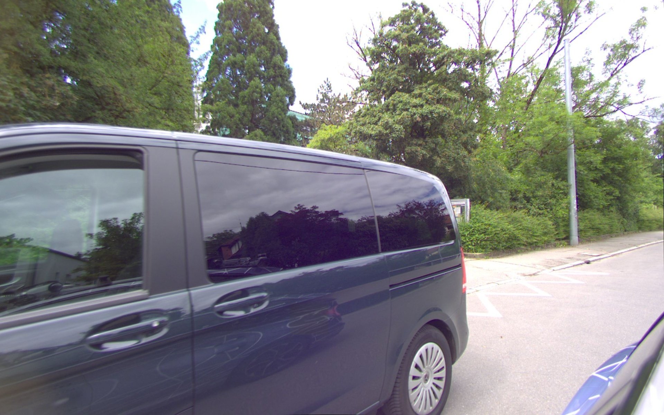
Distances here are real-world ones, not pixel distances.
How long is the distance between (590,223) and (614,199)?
4384mm

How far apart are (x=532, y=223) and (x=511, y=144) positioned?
29.1ft

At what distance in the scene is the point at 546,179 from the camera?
1507 cm

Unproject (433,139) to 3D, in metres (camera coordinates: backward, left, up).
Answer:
(-11.53, -3.56, 2.07)

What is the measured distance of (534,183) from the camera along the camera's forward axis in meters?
15.9

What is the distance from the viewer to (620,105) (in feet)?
57.2

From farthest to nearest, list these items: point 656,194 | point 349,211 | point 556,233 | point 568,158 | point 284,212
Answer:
point 656,194 → point 568,158 → point 556,233 → point 349,211 → point 284,212

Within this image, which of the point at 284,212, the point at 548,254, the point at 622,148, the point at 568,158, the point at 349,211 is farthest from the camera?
the point at 622,148

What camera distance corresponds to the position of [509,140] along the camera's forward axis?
20433 mm

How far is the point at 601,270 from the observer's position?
878cm

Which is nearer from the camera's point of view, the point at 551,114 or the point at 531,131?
the point at 551,114

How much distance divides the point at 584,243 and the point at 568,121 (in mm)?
5245

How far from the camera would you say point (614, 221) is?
19144 millimetres

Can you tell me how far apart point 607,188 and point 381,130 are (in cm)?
1798

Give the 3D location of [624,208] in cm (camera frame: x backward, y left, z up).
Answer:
(-2105, -1820, -29)

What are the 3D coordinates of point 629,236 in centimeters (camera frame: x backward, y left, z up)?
(-1911, -1681, -173)

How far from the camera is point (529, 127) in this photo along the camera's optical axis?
1823cm

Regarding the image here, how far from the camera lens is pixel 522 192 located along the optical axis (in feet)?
49.0

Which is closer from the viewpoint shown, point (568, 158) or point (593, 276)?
point (593, 276)

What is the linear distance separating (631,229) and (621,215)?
7.20 feet

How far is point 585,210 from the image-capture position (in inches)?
694

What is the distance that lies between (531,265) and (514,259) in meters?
0.98
